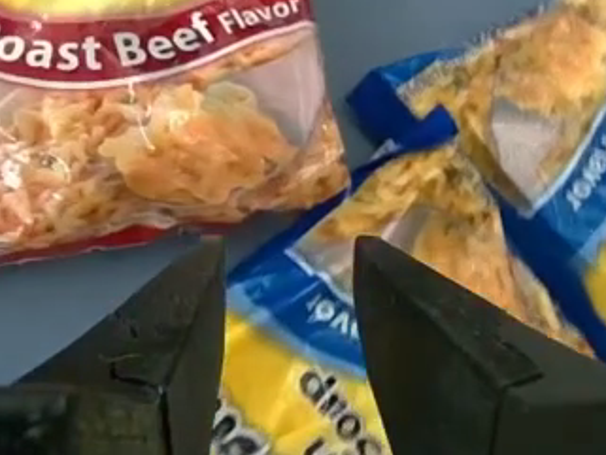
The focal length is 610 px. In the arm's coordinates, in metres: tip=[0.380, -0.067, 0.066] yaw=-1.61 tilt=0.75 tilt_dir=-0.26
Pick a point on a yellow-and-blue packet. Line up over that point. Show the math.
Yellow-and-blue packet: at (314, 357)
Spot straight below the gripper: (249, 293)
Gap right in the image ≈ 0.015 m
Gap up in the image ≈ -0.014 m
Image right, in the arm's axes = (cos(yaw), sin(yaw)) = (cos(-1.61), sin(-1.61)) = (-0.039, -0.999)
Image up, in the arm's axes = (-sin(yaw), cos(yaw)) = (0.999, -0.039)
Move = gap right · image right + gap up · image up = 0.015 · (-0.039, -0.999) + (-0.014) · (0.999, -0.039) = (-0.015, -0.014) m
Goal = tip + move = (0.380, -0.067) + (-0.015, -0.014) = (0.365, -0.081) m
Distance to move = √((-0.015)² + (-0.014)²) = 0.021 m
Lined up already (within 0.02 m)? 0.021 ≥ 0.02, so no
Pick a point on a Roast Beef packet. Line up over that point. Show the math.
Roast Beef packet: at (70, 65)
Spot straight below the gripper: (249, 293)
Gap right in the image ≈ -0.044 m
Gap up in the image ≈ 0.049 m
Image right, in the arm's axes = (cos(yaw), sin(yaw)) = (cos(-1.61), sin(-1.61)) = (-0.039, -0.999)
Image up, in the arm's axes = (-sin(yaw), cos(yaw)) = (0.999, -0.039)
Move = gap right · image right + gap up · image up = -0.044 · (-0.039, -0.999) + 0.049 · (0.999, -0.039) = (0.051, 0.042) m
Goal = tip + move = (0.380, -0.067) + (0.051, 0.042) = (0.431, -0.025) m
Distance to move = √(0.051² + 0.042²) = 0.066 m
Lined up already (within 0.02 m)? 0.066 ≥ 0.02, so no
